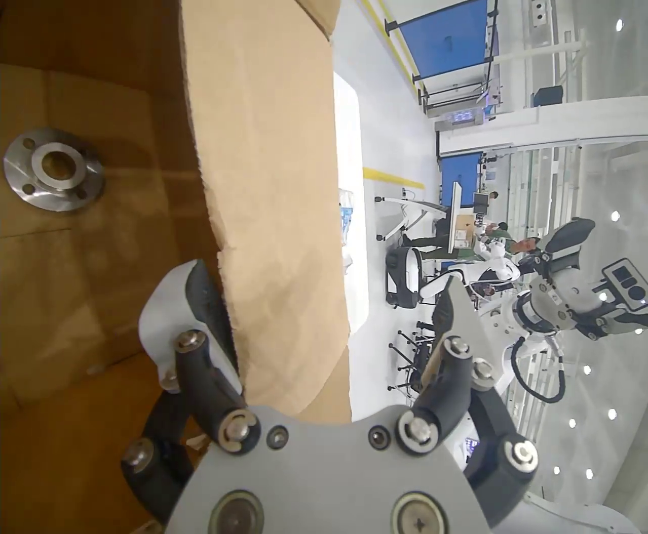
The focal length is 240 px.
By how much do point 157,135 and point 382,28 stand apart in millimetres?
3243

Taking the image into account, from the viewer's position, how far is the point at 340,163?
1.733ft

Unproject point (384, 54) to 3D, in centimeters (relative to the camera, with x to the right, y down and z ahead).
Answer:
(63.7, -227.9, 247.3)

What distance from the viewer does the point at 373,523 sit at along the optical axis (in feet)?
0.15

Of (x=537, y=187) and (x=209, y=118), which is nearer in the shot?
(x=209, y=118)

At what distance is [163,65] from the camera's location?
0.542ft

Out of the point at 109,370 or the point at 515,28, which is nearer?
the point at 109,370

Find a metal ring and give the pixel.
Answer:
[52,169]

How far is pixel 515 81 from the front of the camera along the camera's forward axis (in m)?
4.13

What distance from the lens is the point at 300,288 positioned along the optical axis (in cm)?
14.0

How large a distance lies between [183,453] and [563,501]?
8.23m

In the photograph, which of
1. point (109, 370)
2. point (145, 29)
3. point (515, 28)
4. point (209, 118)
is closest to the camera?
point (209, 118)

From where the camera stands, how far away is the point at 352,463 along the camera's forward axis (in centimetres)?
5.4

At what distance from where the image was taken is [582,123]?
3.28 meters

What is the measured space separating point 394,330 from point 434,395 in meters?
3.39

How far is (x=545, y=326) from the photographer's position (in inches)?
12.43

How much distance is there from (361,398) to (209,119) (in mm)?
2785

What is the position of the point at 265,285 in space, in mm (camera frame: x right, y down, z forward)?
(-27, 9, 114)
